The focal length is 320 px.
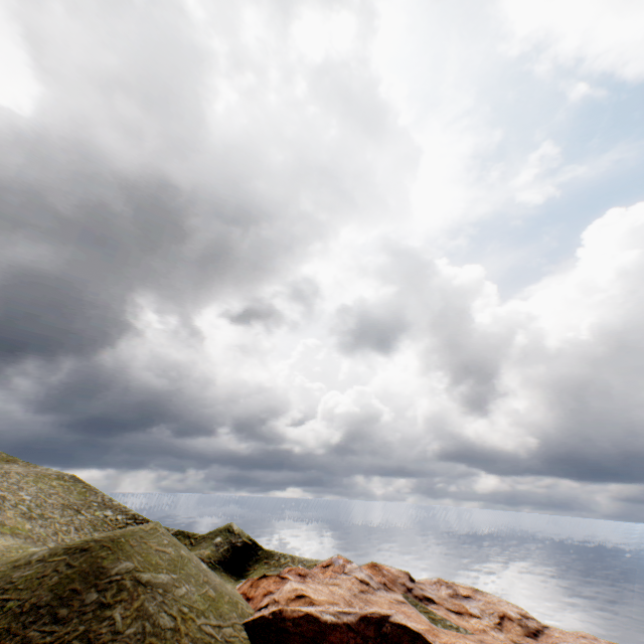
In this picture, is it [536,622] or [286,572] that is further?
[536,622]

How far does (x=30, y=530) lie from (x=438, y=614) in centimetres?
4336

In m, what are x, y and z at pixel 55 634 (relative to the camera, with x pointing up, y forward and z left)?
(-14.99, 15.45, 12.77)

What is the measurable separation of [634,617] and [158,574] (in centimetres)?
10687

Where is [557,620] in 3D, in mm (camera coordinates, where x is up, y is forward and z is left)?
(-62369, 67312, -49327)

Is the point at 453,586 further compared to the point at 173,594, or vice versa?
the point at 453,586

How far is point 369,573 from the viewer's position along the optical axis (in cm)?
3322

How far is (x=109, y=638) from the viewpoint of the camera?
1562cm

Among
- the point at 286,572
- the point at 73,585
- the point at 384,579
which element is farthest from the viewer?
the point at 384,579

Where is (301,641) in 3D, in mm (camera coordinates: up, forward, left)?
(-19890, 20047, 1284)

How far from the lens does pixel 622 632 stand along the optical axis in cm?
6356

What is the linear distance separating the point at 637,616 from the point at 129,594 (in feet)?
361

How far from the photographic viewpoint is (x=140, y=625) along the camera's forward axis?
16.6 meters

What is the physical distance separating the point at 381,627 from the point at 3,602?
2134 cm

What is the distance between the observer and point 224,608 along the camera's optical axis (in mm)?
20875

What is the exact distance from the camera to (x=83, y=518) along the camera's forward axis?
135ft

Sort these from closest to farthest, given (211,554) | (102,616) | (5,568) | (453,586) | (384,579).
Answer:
1. (102,616)
2. (5,568)
3. (384,579)
4. (211,554)
5. (453,586)

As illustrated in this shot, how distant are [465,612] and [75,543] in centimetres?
3940

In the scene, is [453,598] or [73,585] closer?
[73,585]

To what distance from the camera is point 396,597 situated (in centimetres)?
3127

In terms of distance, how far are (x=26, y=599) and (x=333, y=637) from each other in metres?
17.4

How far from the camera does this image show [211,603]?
2048cm

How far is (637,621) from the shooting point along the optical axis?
227ft
